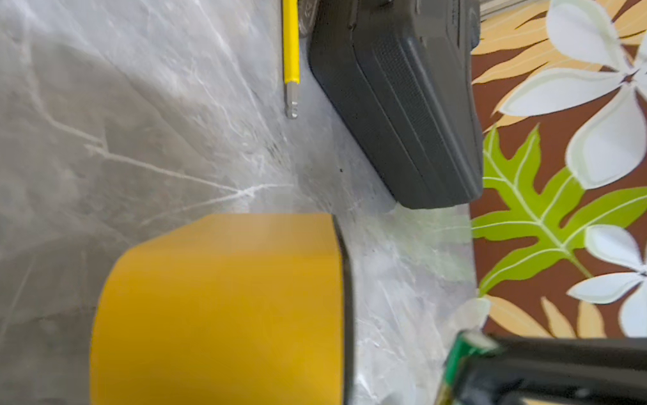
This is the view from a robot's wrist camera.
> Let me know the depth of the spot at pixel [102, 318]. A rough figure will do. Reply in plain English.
Somewhere near 0.06m.
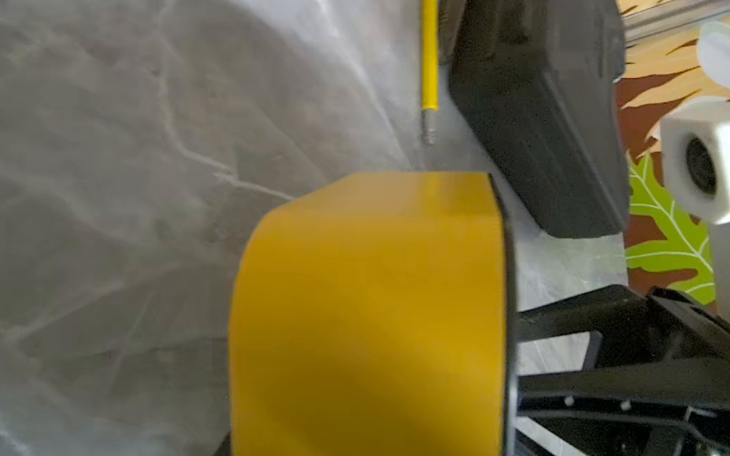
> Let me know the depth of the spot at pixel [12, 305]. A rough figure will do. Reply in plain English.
Somewhere near 0.11m.
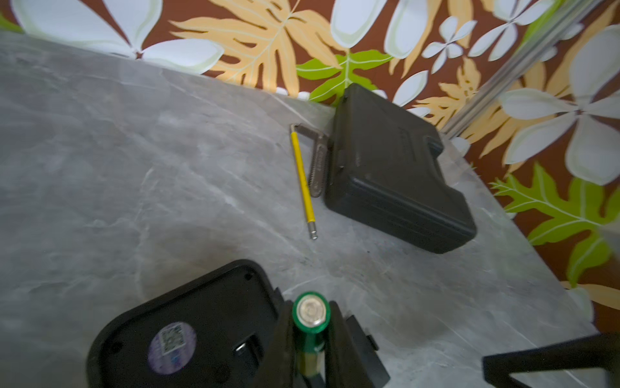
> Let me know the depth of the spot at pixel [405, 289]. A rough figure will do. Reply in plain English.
Somewhere near 0.26m.
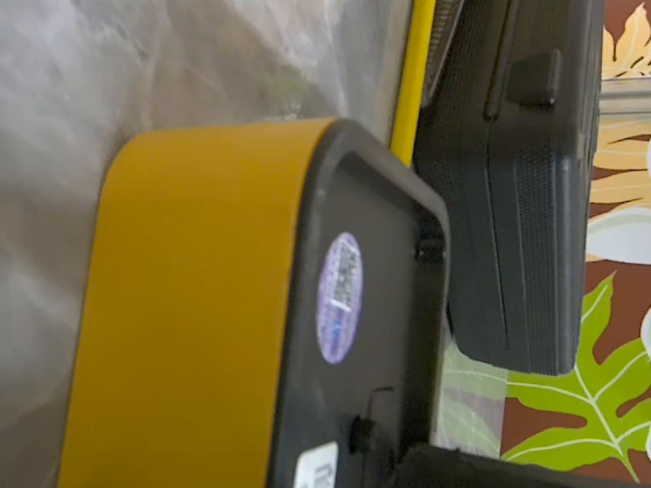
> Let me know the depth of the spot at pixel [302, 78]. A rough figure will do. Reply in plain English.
Somewhere near 0.18m.
